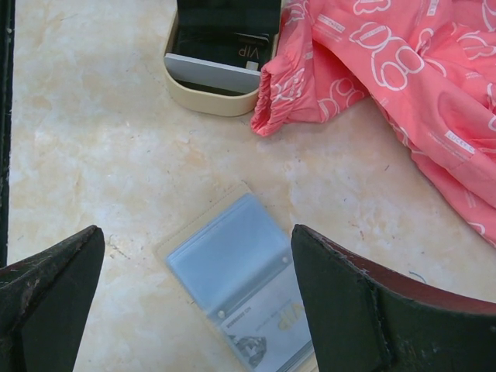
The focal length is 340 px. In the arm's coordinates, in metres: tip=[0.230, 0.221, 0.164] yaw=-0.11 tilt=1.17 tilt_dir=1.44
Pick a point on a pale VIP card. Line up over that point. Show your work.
Pale VIP card: at (266, 327)
Spot straight below the gripper: (193, 261)
Error right in the picture ≈ 0.060 m
Error up in the picture ≈ -0.053 m
Picture right, in the arm's axes = (cos(yaw), sin(yaw)) = (cos(-0.11), sin(-0.11)) = (0.994, -0.110)
Picture up, in the arm's axes = (-sin(yaw), cos(yaw)) = (0.110, 0.994)
Move = error right × picture right + error up × picture up = 0.060 × (0.994, -0.110) + (-0.053) × (0.110, 0.994) = (0.054, -0.059) m
Goal = tip + move = (0.230, 0.221) + (0.054, -0.059) = (0.284, 0.162) m
Distance to move = √(0.054² + (-0.059)²) = 0.080 m
Already lined up (within 0.02 m)? 0.080 ≥ 0.02, so no
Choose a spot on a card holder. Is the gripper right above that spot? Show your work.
Card holder: at (225, 256)
Spot straight below the gripper: (193, 261)
Error right in the picture ≈ 0.028 m
Error up in the picture ≈ 0.005 m
Picture right, in the arm's axes = (cos(yaw), sin(yaw)) = (cos(-0.11), sin(-0.11)) = (0.994, -0.110)
Picture up, in the arm's axes = (-sin(yaw), cos(yaw)) = (0.110, 0.994)
Move = error right × picture right + error up × picture up = 0.028 × (0.994, -0.110) + 0.005 × (0.110, 0.994) = (0.028, 0.002) m
Goal = tip + move = (0.230, 0.221) + (0.028, 0.002) = (0.258, 0.223) m
Distance to move = √(0.028² + 0.002²) = 0.028 m
Lined up (within 0.02 m)? 0.028 ≥ 0.02, so no
